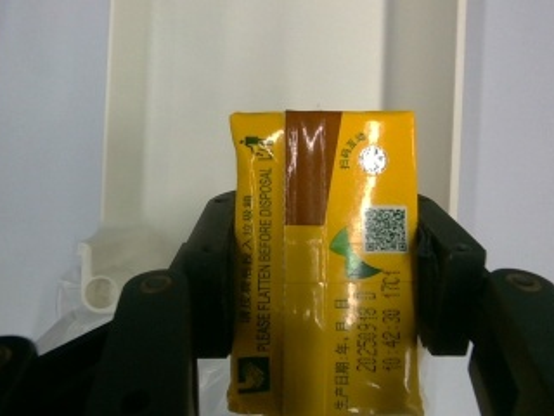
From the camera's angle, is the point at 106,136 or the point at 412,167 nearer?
the point at 412,167

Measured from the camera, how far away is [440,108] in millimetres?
202

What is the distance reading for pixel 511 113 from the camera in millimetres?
272

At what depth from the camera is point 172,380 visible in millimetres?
50

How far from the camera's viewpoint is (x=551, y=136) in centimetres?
27.1

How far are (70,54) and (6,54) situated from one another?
0.147 feet

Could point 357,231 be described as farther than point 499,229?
No

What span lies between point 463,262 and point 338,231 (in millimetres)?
26

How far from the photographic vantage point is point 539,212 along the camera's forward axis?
0.270 m

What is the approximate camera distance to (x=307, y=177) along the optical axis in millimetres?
83

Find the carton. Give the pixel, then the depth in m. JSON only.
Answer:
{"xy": [328, 260], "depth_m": 0.083}

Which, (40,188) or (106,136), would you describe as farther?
(40,188)

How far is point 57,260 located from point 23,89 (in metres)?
0.125

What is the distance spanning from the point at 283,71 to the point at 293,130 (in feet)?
0.677

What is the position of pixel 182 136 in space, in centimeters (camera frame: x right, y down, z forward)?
(-6.7, -5.1, 27.3)

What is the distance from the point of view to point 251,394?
0.083 metres

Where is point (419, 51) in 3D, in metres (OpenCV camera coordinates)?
(0.090, -0.099, 0.232)

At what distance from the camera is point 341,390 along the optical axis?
8.2cm
